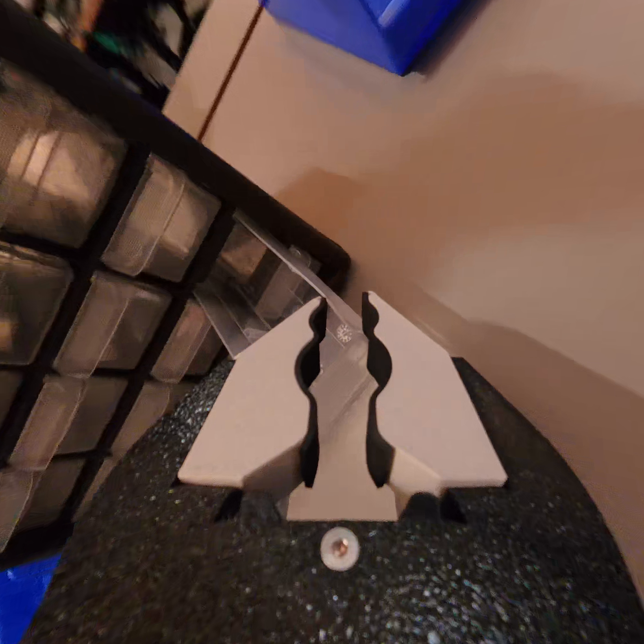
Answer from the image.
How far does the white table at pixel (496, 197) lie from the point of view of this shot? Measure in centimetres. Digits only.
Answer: 20.3
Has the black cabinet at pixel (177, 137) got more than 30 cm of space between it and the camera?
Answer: nope
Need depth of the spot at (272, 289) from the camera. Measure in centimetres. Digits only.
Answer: 22.6
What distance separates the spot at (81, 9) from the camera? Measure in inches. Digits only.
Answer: 47.3
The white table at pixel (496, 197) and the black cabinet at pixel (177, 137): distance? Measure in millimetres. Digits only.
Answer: 186
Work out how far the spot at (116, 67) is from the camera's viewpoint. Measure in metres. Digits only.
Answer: 1.493
